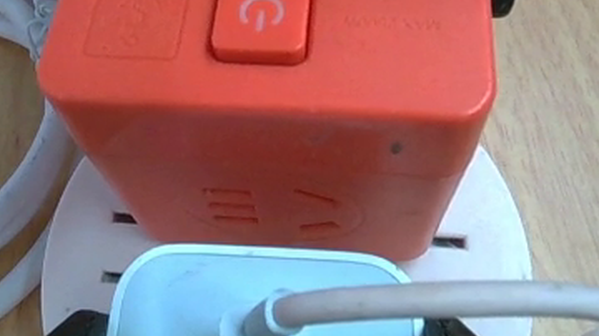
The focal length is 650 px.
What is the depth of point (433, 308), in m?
0.07
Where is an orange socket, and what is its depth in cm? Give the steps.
Pixel: (268, 59)
Edge pixels: (50, 31), (491, 31)
Size in pixels = 491 − 50 = 441 px
Real size ≈ 5.7 cm
Distance = focal length × real size / size in pixels = 650 × 5.7 / 441 = 8.4 cm
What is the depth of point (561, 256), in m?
0.16
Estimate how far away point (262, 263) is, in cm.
8.8
